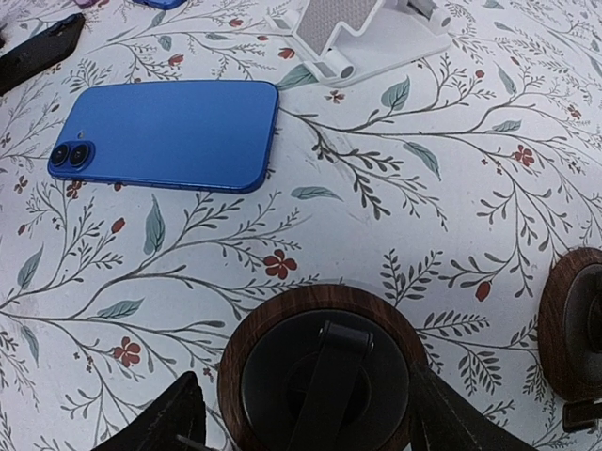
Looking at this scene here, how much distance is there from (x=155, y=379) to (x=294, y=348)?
0.233ft

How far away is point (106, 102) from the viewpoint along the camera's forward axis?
0.172 metres

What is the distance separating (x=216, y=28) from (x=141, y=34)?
67 millimetres

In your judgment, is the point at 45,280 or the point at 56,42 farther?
the point at 56,42

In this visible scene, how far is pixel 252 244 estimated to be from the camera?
0.149m

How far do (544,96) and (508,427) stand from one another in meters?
0.227

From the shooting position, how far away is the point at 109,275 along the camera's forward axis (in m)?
0.144

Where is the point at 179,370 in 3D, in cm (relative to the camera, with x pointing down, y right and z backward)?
(6.8, -5.7, -13.0)

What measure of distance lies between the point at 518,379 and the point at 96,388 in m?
0.216

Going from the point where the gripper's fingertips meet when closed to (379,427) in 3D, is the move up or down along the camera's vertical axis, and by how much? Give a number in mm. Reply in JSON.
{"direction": "down", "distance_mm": 29}

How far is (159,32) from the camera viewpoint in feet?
0.667

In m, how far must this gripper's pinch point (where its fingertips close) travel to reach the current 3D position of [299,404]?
0.025

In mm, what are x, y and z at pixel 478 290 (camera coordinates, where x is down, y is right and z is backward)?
(34, 87, -141)

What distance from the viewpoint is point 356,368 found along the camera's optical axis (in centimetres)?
10.6

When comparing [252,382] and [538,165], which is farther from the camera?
[538,165]

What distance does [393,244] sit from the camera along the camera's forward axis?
149 millimetres

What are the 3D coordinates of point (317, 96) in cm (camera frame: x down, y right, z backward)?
(-7.4, 0.9, -17.7)

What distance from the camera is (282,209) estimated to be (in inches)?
6.10

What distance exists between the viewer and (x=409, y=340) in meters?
0.125

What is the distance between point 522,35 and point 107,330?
380mm

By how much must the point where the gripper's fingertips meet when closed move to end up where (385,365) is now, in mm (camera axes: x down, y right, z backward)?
(4, 31, -23)

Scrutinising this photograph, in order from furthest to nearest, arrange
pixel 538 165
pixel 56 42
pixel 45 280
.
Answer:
1. pixel 56 42
2. pixel 538 165
3. pixel 45 280

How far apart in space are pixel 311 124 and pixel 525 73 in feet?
0.597

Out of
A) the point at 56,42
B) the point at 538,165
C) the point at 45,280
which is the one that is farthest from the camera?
the point at 56,42

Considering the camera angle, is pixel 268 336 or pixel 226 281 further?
pixel 226 281

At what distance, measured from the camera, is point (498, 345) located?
0.431 ft

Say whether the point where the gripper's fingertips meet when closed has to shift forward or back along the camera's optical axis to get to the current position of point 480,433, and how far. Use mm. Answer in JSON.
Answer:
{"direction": "back", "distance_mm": 41}
